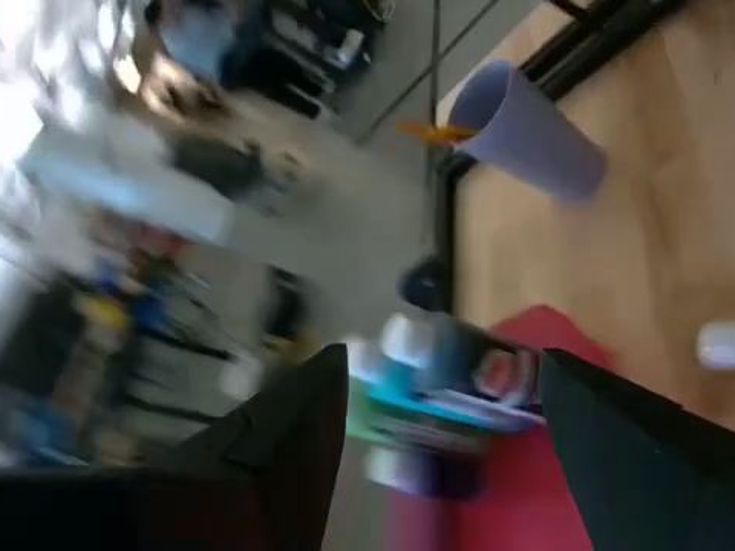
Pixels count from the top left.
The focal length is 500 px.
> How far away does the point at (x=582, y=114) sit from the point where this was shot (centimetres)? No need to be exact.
The point at (x=582, y=114) appears at a camera distance of 47 cm.
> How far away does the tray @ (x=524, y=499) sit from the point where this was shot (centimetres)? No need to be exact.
The tray @ (x=524, y=499) appears at a camera distance of 37 cm.
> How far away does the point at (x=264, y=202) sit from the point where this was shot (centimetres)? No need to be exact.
The point at (x=264, y=202) appears at a camera distance of 459 cm.
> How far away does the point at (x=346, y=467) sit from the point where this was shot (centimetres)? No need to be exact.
The point at (x=346, y=467) appears at a camera distance of 222 cm.
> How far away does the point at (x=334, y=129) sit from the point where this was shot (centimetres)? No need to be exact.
The point at (x=334, y=129) appears at a camera distance of 418 cm.
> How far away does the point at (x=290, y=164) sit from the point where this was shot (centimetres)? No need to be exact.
The point at (x=290, y=164) appears at a camera distance of 462 cm.
